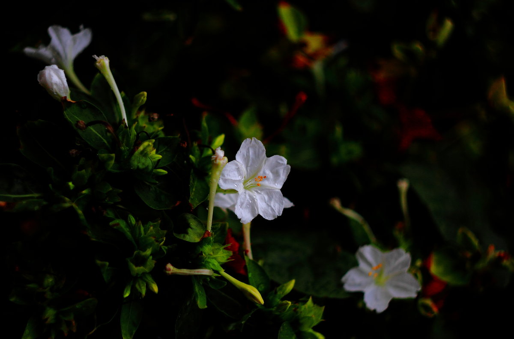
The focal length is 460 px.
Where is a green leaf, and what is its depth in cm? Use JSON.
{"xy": [304, 261], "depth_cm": 21.0}
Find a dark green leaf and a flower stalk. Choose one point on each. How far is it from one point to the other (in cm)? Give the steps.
Dark green leaf: pixel (87, 117), depth ≈ 15.3 cm
Flower stalk: pixel (214, 182), depth ≈ 15.5 cm
Offset in the image plane ≈ 4.7 cm
Depth offset = 15.5 − 15.3 = 0.2 cm
Total distance = √(offset in the image plane² + depth offset²) = √(4.7² + 0.2²) = 4.7 cm
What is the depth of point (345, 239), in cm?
23.9
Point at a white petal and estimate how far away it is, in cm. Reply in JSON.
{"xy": [251, 156], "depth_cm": 16.2}
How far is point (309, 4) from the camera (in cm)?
30.5
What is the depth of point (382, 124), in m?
0.28
